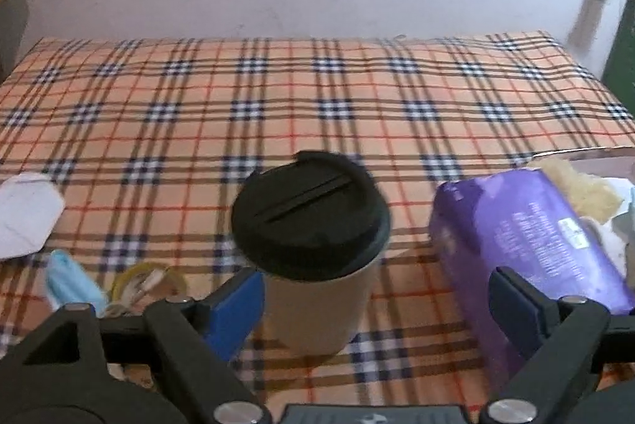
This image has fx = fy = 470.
<question>If a wiper moved rightward across the whole photo, which would it pass later, the white face mask or the black lid?</question>
<answer>the black lid</answer>
<question>If the photo is flipped horizontally, on which side of the white face mask would the black lid appear: right or left?</question>
<answer>left</answer>
